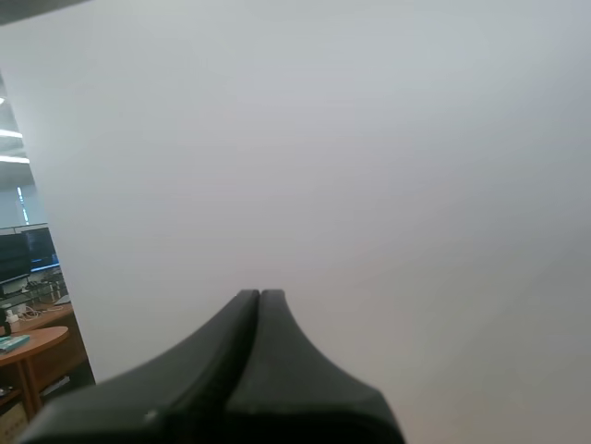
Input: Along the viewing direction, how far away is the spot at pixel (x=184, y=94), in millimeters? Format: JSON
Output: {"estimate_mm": 546}
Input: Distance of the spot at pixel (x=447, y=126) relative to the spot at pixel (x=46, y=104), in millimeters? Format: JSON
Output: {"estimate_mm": 626}
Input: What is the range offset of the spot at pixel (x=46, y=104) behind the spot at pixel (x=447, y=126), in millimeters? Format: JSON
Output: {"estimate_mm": 78}
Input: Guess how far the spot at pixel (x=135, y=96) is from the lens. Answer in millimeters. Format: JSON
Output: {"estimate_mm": 556}
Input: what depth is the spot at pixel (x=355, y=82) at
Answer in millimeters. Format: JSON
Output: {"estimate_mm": 510}
